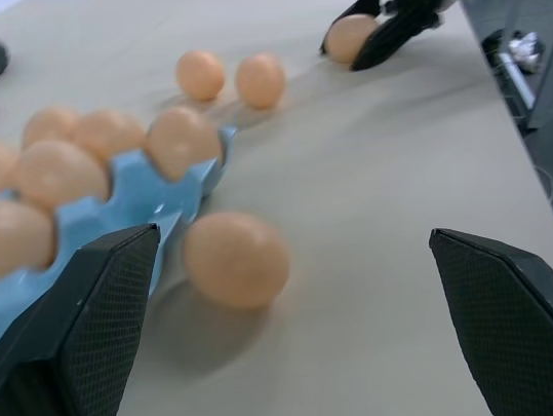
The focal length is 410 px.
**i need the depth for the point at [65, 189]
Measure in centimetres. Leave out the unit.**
19.3

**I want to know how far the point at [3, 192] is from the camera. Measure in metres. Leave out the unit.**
0.204

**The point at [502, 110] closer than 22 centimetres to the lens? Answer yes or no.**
no

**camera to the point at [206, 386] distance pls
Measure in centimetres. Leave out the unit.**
16.0

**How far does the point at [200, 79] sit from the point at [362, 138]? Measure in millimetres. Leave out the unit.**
147

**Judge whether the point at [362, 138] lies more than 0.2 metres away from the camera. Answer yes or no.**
yes

